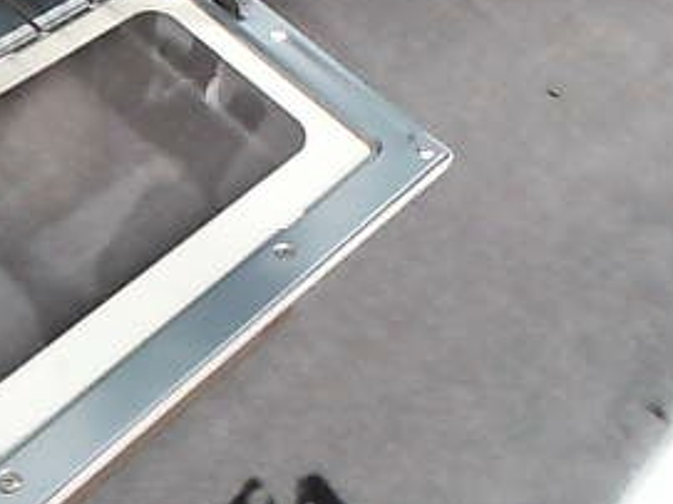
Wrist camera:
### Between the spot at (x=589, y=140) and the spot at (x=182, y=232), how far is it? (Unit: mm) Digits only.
197

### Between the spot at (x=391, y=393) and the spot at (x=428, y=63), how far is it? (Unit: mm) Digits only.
171

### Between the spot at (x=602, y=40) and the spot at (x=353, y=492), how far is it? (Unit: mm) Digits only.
274

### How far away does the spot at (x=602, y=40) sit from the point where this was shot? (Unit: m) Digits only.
0.551

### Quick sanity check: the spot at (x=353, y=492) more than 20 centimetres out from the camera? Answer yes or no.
yes

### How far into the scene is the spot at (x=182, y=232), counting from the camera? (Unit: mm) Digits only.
430

